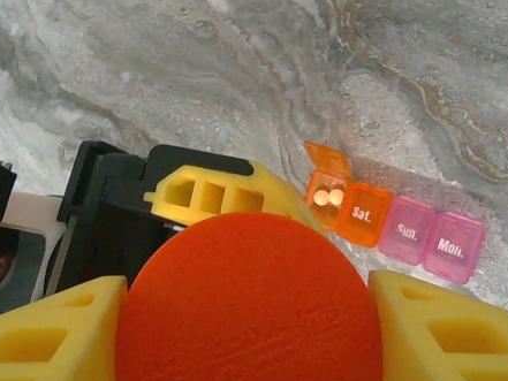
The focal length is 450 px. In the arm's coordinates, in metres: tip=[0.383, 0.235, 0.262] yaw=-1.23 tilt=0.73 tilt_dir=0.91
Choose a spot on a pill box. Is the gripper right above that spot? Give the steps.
Pill box: at (395, 220)
Where the gripper would land: (246, 298)
Error right in the image ≈ 0.002 m
Error up in the image ≈ 0.005 m
Image right, in the arm's axes = (cos(yaw), sin(yaw)) = (cos(-1.23), sin(-1.23)) = (0.334, -0.942)
Image up, in the arm's axes = (-sin(yaw), cos(yaw)) = (0.942, 0.334)
Move = error right × image right + error up × image up = 0.002 × (0.334, -0.942) + 0.005 × (0.942, 0.334) = (0.005, 0.000) m
Goal = tip + move = (0.383, 0.235) + (0.005, 0.000) = (0.388, 0.235) m
Length of the move = √(0.005² + 0.000²) = 0.005 m
Lined up (within 0.02 m)? 0.005 < 0.02, so yes
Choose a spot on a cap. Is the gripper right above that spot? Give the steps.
Cap: at (251, 289)
Where the gripper would land: (246, 298)
Error right in the image ≈ 0.007 m
Error up in the image ≈ 0.004 m
Image right, in the arm's axes = (cos(yaw), sin(yaw)) = (cos(-1.23), sin(-1.23)) = (0.334, -0.942)
Image up, in the arm's axes = (-sin(yaw), cos(yaw)) = (0.942, 0.334)
Move = error right × image right + error up × image up = 0.007 × (0.334, -0.942) + 0.004 × (0.942, 0.334) = (0.006, -0.005) m
Goal = tip + move = (0.383, 0.235) + (0.006, -0.005) = (0.389, 0.230) m
Length of the move = √(0.006² + (-0.005)²) = 0.008 m
Lined up (within 0.02 m)? 0.008 < 0.02, so yes
